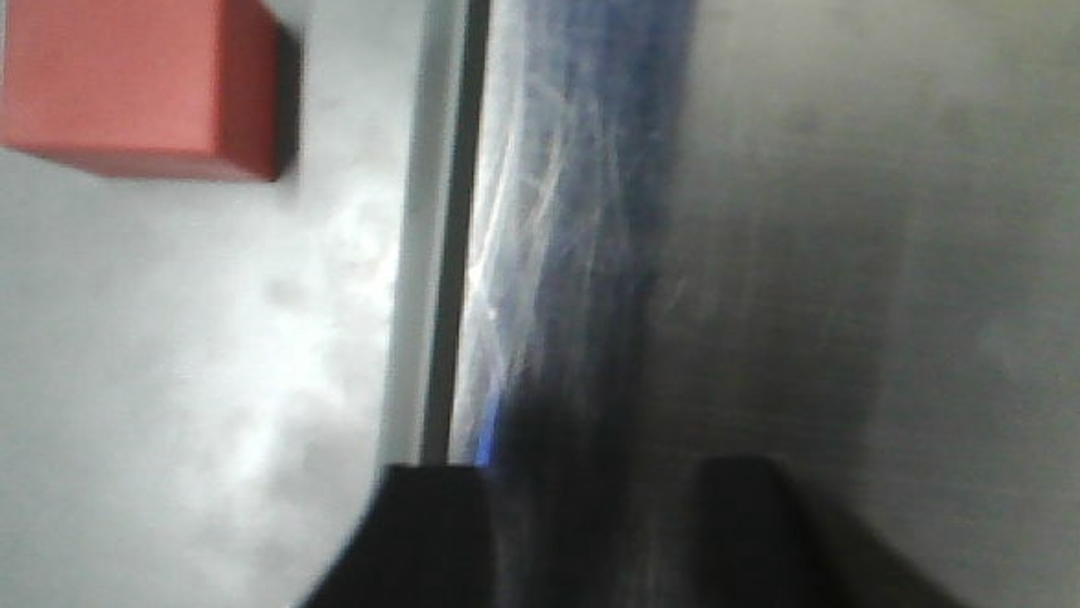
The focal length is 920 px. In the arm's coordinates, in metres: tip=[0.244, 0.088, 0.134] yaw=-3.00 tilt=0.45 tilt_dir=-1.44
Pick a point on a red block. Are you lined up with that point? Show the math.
Red block: at (139, 65)
Where the gripper would land: (579, 453)
Gap right in the picture ≈ -0.070 m
Gap up in the picture ≈ 0.063 m
Picture right, in the arm's axes = (cos(yaw), sin(yaw)) = (cos(-3.00), sin(-3.00)) = (-0.990, -0.141)
Picture up, in the arm's axes = (-sin(yaw), cos(yaw)) = (0.141, -0.990)
Move = gap right × picture right + gap up × picture up = -0.070 × (-0.990, -0.141) + 0.063 × (0.141, -0.990) = (0.078, -0.053) m
Goal = tip + move = (0.244, 0.088) + (0.078, -0.053) = (0.322, 0.035) m
Distance to move = √(0.078² + (-0.053)²) = 0.094 m
Lined up (within 0.02 m)? 0.094 ≥ 0.02, so no
